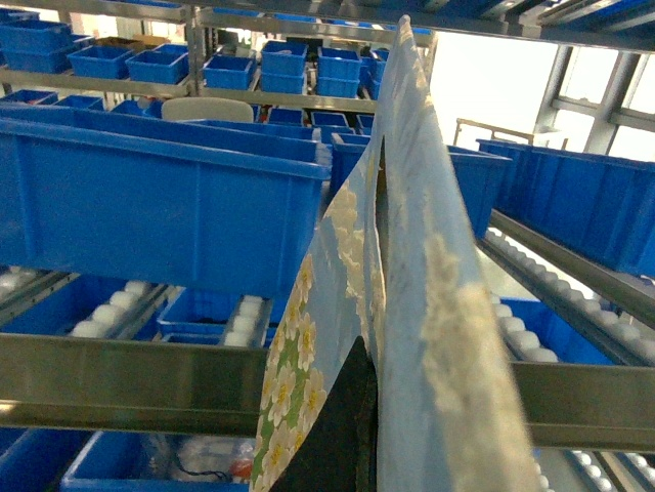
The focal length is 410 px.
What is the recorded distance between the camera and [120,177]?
449 millimetres

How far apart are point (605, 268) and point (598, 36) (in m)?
0.639

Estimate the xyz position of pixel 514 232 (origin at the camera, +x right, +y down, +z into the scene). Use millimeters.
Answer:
(413, -49, 938)

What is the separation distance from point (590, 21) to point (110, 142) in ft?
3.471

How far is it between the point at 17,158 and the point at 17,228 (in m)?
0.083

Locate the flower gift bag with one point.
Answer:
[409, 205]

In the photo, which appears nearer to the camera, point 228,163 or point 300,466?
point 300,466

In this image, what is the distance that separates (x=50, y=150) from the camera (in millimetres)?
439

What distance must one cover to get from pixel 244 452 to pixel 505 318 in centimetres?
64.9

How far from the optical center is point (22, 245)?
47.3cm

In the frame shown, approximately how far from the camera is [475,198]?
2.628ft

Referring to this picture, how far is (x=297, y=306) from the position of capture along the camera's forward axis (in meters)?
0.170

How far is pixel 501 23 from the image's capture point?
3.259ft

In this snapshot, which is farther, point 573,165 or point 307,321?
point 573,165

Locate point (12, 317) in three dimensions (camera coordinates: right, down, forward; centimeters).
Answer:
(-38.0, 7.5, 47.6)

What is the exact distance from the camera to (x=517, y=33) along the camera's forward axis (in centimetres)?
100.9

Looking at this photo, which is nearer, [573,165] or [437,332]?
[437,332]

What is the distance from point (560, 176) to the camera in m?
0.824
